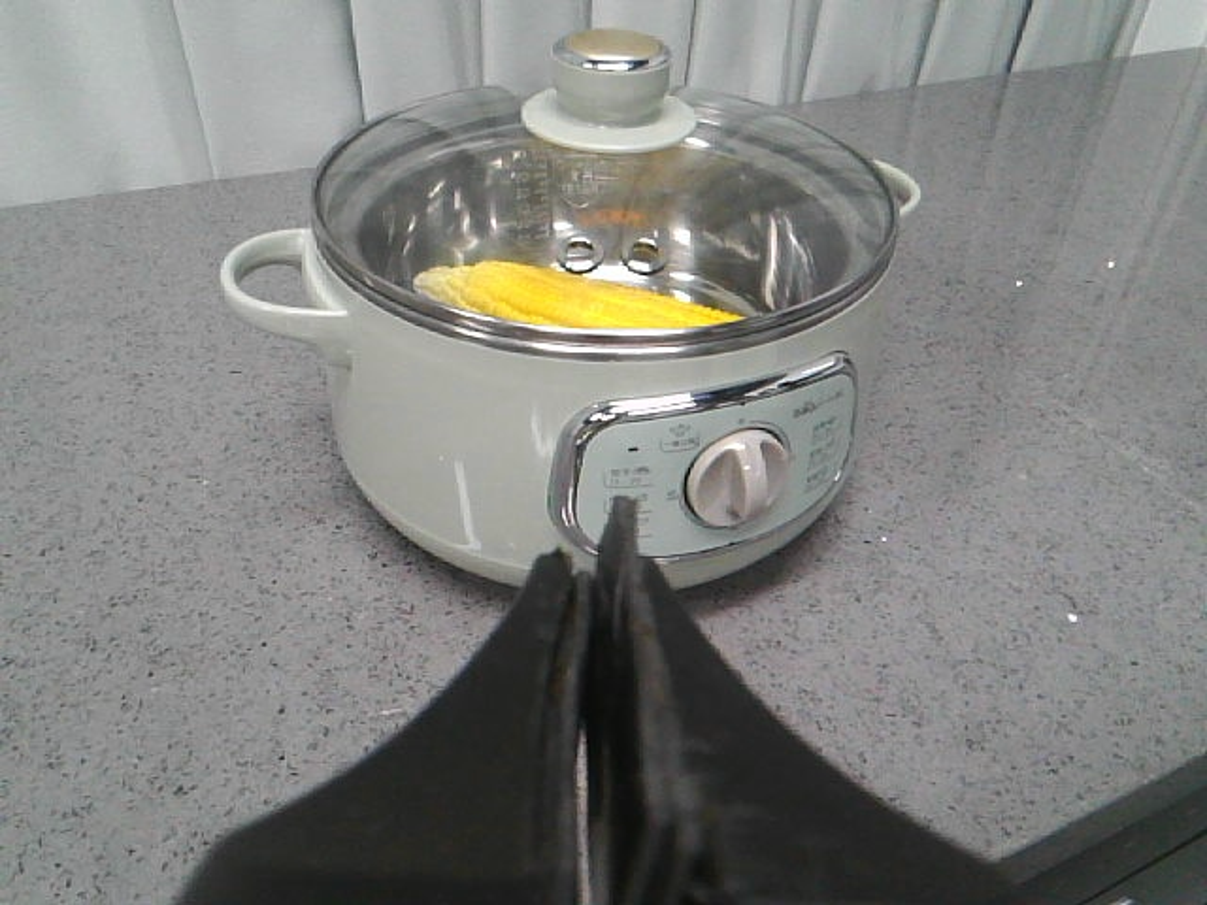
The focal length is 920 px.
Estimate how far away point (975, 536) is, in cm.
42.3
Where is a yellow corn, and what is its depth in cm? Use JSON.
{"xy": [510, 291], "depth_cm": 40.9}
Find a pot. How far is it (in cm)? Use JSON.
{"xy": [493, 434], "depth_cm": 31.8}
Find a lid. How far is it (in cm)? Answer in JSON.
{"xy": [493, 197], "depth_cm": 44.6}
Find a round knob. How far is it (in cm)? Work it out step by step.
Position in the image: (740, 472)
Edge pixels: (688, 503), (790, 453)
Size in the image = √((790 − 688)² + (503 − 453)²) = 114 px
Physical size ≈ 4.1 cm
Distance = focal length × physical size / size in the image = 920 × 4.1 / 114 = 33.1 cm
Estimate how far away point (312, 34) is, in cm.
66.6
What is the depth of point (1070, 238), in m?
0.665
